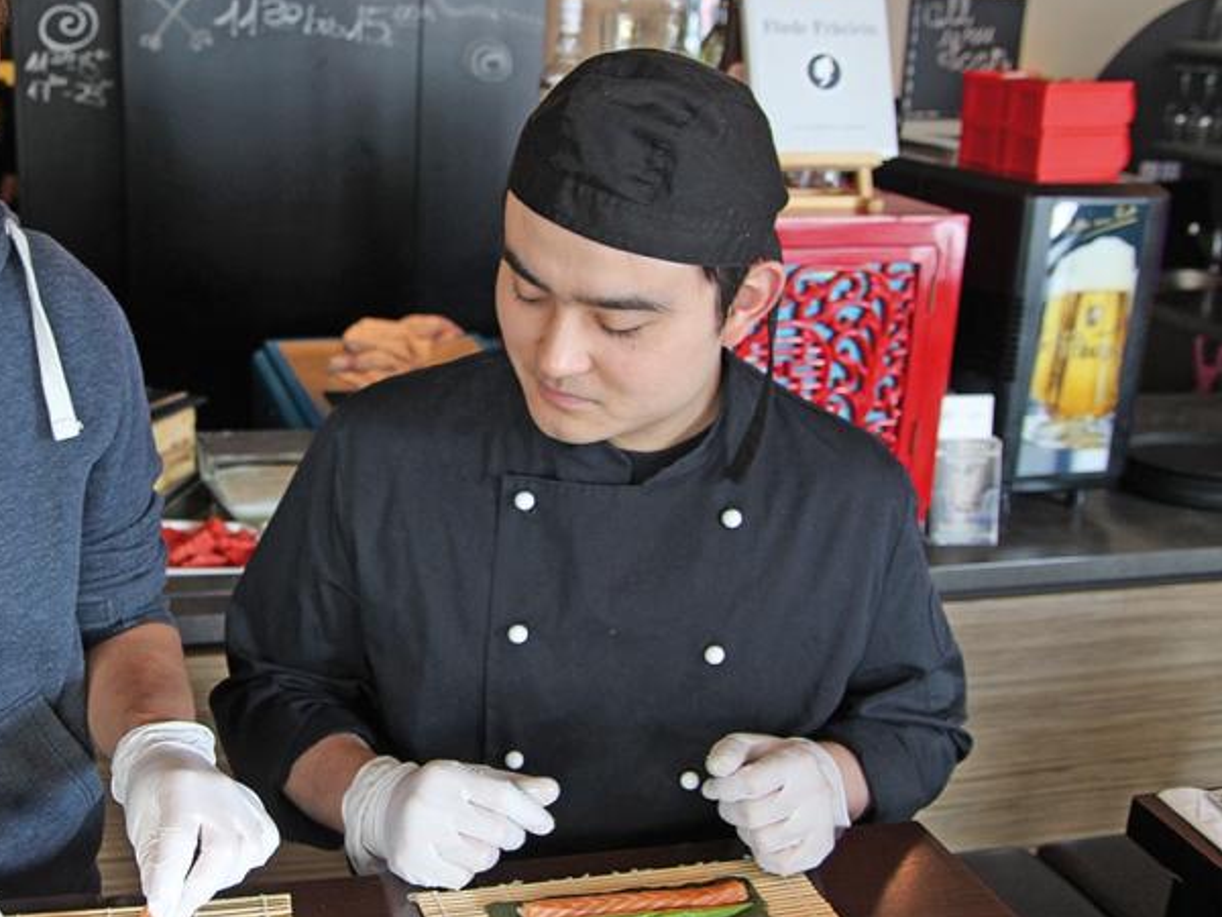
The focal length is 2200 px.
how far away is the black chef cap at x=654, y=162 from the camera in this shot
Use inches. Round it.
That's 64 inches.
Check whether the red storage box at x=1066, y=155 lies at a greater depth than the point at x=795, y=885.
Yes.
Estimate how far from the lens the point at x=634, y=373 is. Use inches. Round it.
65 inches.
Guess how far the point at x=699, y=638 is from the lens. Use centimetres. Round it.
Depth: 175 centimetres.
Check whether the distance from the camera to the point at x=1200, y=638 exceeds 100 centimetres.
Yes.
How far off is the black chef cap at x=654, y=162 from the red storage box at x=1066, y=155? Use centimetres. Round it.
The distance is about 117 centimetres.
